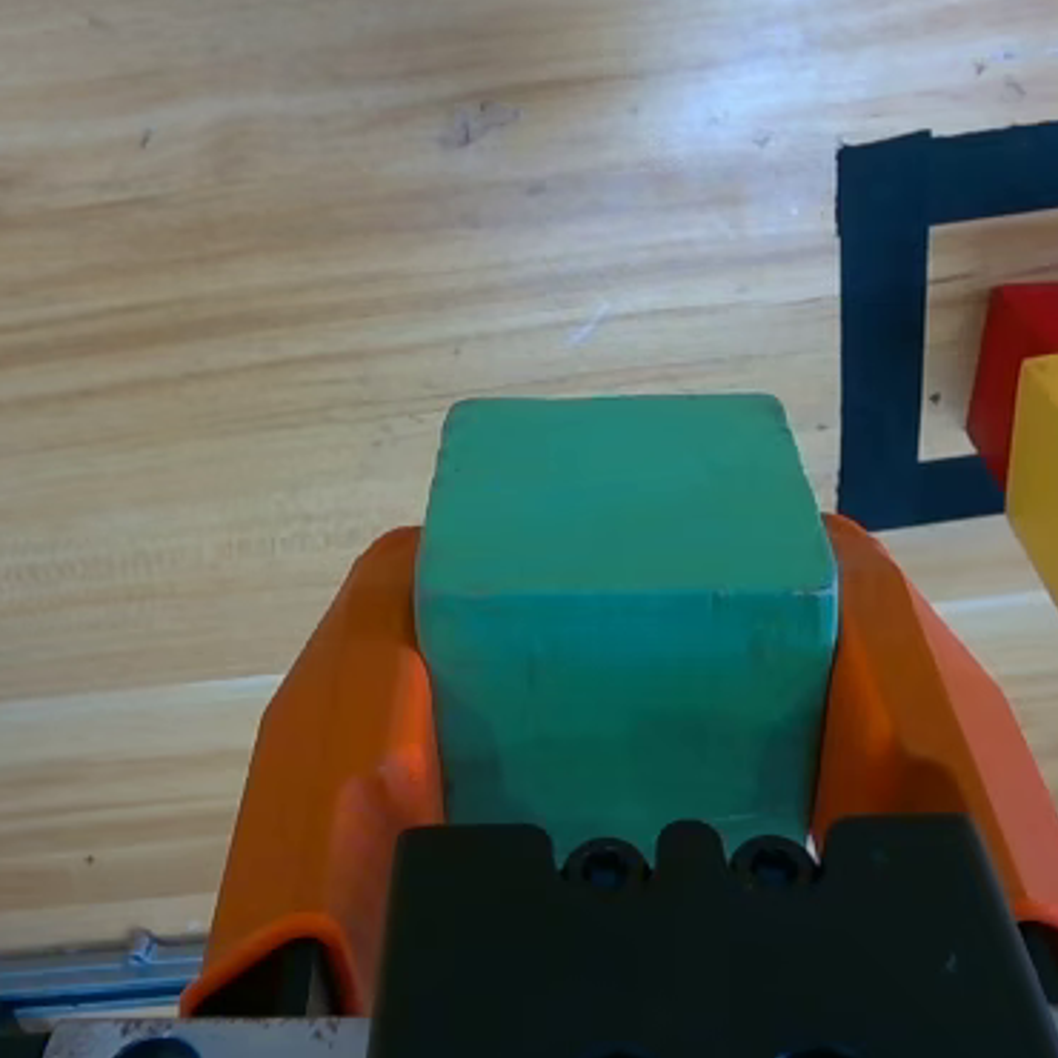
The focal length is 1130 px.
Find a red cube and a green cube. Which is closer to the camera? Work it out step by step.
Red cube: at (1033, 318), depth: about 24.6 cm
Green cube: at (624, 604), depth: about 10.6 cm
Depths: 10.6 < 24.6
Answer: green cube
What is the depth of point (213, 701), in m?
0.330
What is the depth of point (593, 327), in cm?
26.5
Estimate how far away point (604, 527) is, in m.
0.114
